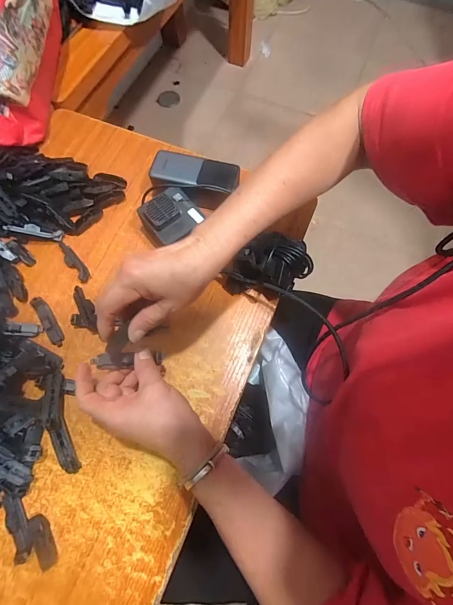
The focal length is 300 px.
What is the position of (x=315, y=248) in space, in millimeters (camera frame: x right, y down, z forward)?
(336, -205, 1151)

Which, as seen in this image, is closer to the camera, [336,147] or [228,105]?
[336,147]

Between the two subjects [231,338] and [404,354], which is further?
[231,338]

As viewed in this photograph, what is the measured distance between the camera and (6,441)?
13.63 inches

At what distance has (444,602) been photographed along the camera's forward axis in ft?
0.585

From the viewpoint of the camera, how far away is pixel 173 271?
0.939ft

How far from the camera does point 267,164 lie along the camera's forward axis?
310mm

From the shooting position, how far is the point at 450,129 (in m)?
0.236

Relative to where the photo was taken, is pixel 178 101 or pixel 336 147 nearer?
pixel 336 147

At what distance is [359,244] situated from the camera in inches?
44.86

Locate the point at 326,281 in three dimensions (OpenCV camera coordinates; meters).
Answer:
(0.371, -0.078, 1.123)

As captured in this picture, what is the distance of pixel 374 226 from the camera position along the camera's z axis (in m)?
1.131

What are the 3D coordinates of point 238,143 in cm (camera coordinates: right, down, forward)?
(5.6, -73.8, 140.7)

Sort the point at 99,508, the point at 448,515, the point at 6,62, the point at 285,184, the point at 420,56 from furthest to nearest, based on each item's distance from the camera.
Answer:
the point at 420,56, the point at 6,62, the point at 99,508, the point at 285,184, the point at 448,515

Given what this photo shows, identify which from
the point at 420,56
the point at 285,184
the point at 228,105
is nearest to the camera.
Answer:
the point at 285,184

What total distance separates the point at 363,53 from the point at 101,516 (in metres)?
2.135

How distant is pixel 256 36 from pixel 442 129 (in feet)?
5.795

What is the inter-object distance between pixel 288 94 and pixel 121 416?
1.630m

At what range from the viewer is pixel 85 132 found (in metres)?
0.534

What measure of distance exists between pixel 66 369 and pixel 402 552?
15.60 inches

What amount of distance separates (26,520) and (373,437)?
38.2cm

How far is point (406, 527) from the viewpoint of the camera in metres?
0.216

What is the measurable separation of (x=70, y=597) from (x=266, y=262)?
43.2cm
